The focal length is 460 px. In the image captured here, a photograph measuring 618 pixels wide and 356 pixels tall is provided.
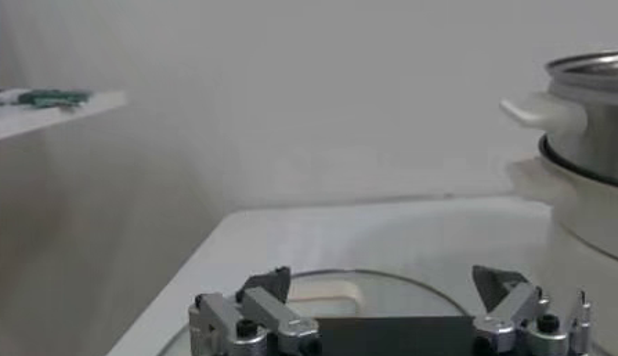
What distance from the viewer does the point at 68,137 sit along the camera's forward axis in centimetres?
76.7

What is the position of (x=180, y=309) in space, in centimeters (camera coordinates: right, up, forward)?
(-13.2, -13.6, 49.2)

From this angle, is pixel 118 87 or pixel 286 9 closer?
pixel 286 9

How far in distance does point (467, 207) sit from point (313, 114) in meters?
0.269

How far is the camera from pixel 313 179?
2.370ft

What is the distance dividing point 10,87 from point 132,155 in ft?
0.687

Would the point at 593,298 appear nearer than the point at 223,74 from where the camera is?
Yes

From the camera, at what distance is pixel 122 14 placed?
0.690m

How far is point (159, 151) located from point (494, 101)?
522mm

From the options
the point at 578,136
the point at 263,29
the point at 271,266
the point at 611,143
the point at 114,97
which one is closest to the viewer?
the point at 611,143

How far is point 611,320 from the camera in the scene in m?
0.304

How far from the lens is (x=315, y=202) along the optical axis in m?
0.734

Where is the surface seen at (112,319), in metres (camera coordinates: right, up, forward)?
(-0.352, -0.255, 0.870)

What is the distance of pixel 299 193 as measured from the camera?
73.3 cm

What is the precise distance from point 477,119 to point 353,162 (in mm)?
198

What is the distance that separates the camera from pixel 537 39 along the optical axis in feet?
1.967

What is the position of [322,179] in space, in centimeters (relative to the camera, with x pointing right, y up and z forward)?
(2.4, -0.2, 72.0)

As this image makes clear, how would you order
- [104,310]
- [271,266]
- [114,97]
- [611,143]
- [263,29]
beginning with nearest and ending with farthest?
[611,143] → [271,266] → [114,97] → [263,29] → [104,310]

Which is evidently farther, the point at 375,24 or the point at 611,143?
the point at 375,24

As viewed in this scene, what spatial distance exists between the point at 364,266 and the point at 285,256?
10.5 centimetres

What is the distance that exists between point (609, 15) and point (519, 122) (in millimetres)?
398

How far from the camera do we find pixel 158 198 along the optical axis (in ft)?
2.549

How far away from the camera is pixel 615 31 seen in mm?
577
